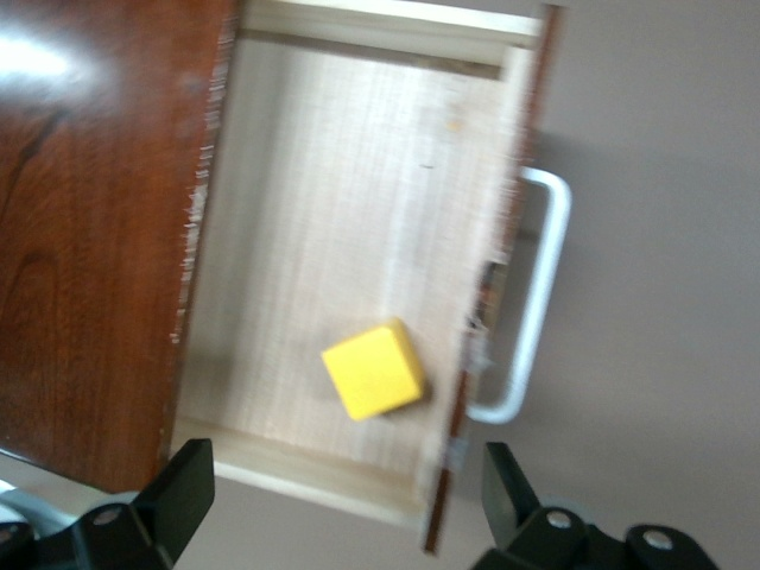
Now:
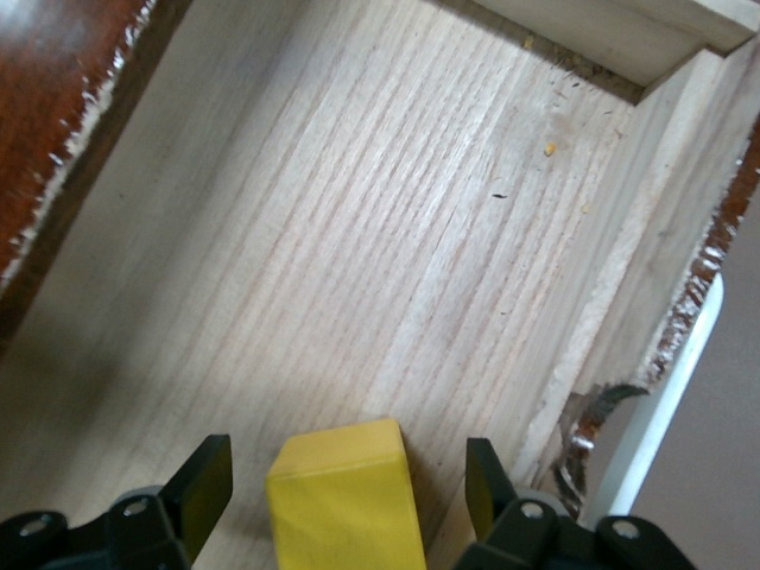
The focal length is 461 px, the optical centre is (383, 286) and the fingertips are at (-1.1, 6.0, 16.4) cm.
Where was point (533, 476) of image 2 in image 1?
[466, 326]
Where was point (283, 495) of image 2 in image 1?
[336, 363]
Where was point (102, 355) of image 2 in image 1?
[229, 320]
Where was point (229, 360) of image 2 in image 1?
[296, 304]
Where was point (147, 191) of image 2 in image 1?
[228, 220]
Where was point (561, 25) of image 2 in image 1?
[438, 49]
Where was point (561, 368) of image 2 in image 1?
[469, 263]
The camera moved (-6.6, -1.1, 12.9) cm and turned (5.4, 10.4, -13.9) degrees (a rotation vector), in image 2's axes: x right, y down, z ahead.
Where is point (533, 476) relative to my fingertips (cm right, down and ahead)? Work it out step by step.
Same point in image 1: (466, 326)
Lens distortion: small
With the camera's turn undone = (466, 326) rotated by (-5.4, -10.4, 13.9) degrees = (366, 378)
Shift in x = 366 - 533 = -167 px
Pixels from centre = 366 - 383 = -17 px
Depth = (focal length * move right - pixels from centre * move ahead) / shift = (461 * (-6.6) - (-17) * 12.9) / (-167) = (-3042.6 - (-219.3)) / (-167) = -2823.3 / (-167) = 16.9 cm
Right of the camera = (x - centre x) * depth / focal length = (533 - 383) * 16.9 / 461 = 5.5 cm
Down from the camera = (y - centre y) * depth / focal length = (476 - 286) * 16.9 / 461 = 7.0 cm
Offset = (right, down, depth) - fingertips = (5.5, 7.0, 16.9) - (-1.1, 6.0, 16.4) = (6.6, 1.0, 0.5) cm
Would the fingertips close on that exact spot? no
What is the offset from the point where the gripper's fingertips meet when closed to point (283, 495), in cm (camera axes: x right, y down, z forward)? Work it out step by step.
Same point in image 1: (336, 363)
Lens distortion: small
With the camera's turn undone = (336, 363) rotated by (-5.4, -10.4, 13.9) degrees = (224, 387)
Shift in y = 387 - 495 = -108 px
Pixels from centre = 387 - 286 = 101 px
Depth = (focal length * move down - pixels from centre * move ahead) / shift = (461 * (-1.1) - 101 * 12.9) / (-108) = (-507.1 - 1302.9) / (-108) = -1810 / (-108) = 16.8 cm
Right of the camera = (x - centre x) * depth / focal length = (283 - 383) * 16.8 / 461 = -3.6 cm
Down from the camera = (y - centre y) * depth / focal length = (495 - 286) * 16.8 / 461 = 7.6 cm
Offset = (right, down, depth) - fingertips = (-3.6, 7.6, 16.8) - (-1.1, 6.0, 16.4) = (-2.5, 1.6, 0.4) cm
Would the fingertips close on that exact spot? maybe
